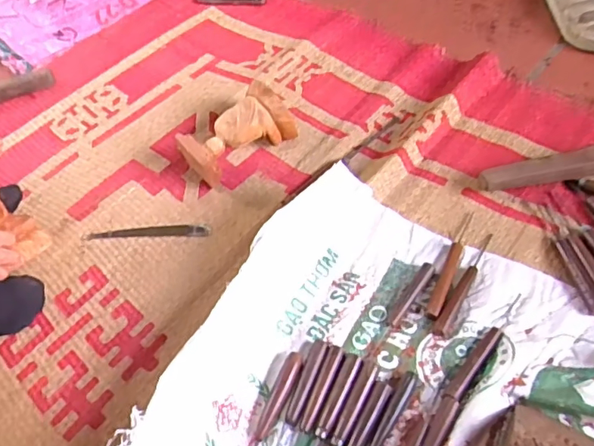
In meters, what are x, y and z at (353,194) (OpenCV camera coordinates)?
(0.078, -0.040, 0.714)

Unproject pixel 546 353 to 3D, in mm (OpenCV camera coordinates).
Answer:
(296, 154, 615)

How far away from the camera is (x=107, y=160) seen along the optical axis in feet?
2.917

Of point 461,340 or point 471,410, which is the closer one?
point 471,410

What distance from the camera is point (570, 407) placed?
0.581 meters

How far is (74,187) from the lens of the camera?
863 mm

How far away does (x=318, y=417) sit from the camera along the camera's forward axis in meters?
0.608

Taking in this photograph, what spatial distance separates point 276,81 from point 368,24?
0.745 feet

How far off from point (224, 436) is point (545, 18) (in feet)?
2.986

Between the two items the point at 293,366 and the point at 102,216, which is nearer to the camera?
the point at 293,366

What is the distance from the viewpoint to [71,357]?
2.260 ft

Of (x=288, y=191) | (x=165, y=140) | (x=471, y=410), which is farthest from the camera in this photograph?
(x=165, y=140)

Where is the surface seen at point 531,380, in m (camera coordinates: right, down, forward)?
(0.273, 0.183, 0.604)

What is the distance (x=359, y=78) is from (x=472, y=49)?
0.210 metres

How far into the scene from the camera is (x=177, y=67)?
100.5 cm

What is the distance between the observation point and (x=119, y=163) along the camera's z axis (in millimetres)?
884

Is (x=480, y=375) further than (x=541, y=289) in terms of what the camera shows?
No

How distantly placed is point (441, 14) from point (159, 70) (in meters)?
0.559

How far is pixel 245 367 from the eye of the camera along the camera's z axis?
2.087ft

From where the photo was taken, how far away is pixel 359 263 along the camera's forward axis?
2.375ft

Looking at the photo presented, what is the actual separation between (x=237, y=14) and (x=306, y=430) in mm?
838

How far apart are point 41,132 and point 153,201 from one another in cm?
28.5

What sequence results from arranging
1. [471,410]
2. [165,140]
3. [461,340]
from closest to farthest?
[471,410], [461,340], [165,140]
